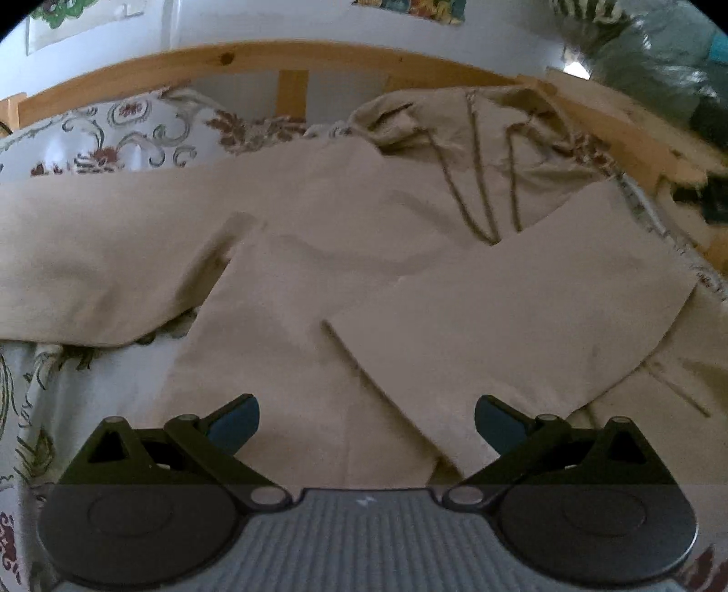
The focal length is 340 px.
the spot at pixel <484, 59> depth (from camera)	54.4 cm
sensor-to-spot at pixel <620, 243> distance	34.2 cm
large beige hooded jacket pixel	<318, 254>
